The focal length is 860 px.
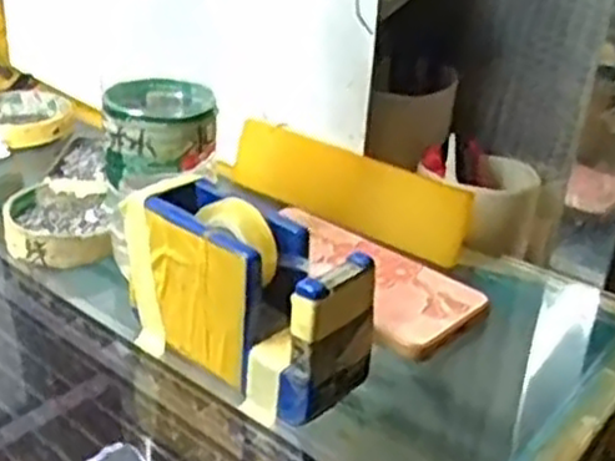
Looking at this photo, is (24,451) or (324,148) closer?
(24,451)

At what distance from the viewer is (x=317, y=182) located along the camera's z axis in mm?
625

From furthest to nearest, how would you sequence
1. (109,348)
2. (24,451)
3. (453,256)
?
(453,256) → (109,348) → (24,451)

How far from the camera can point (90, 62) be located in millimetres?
769

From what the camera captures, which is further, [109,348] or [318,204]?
[318,204]

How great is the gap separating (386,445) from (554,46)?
31.5 centimetres

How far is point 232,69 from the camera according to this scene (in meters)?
0.668

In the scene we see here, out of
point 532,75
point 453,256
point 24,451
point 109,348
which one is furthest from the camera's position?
point 532,75

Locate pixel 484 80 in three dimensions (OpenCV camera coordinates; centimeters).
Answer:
(13.7, -11.7, 68.3)

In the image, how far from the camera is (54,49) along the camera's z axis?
0.793m

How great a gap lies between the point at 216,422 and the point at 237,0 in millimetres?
354

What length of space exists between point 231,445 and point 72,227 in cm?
23.3

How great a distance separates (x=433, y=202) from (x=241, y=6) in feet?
0.694

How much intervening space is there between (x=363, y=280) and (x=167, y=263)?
105mm

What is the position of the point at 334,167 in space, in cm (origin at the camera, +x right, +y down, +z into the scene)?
(1.9, -4.5, 61.5)

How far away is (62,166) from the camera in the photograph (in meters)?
0.647

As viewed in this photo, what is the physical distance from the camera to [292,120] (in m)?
0.637

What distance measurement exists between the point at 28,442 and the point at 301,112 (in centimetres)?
32.6

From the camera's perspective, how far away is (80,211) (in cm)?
58.4

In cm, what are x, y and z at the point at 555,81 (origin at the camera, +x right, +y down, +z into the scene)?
(17.6, -10.6, 62.8)

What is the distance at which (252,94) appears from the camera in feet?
2.161

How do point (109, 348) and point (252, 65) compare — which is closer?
point (109, 348)

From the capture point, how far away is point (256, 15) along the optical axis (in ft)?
2.090
